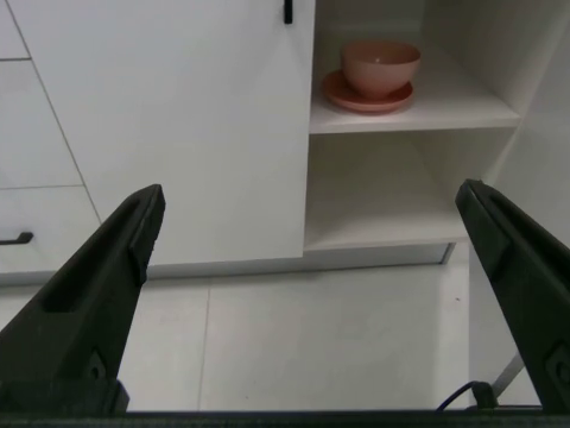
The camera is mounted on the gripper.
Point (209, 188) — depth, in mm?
680 mm

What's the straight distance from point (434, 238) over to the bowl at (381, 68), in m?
0.388 m

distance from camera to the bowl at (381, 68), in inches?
25.5 in

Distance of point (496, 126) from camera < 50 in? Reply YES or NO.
YES

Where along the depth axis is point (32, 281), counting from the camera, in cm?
86.5 cm

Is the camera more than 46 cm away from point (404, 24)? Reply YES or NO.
YES

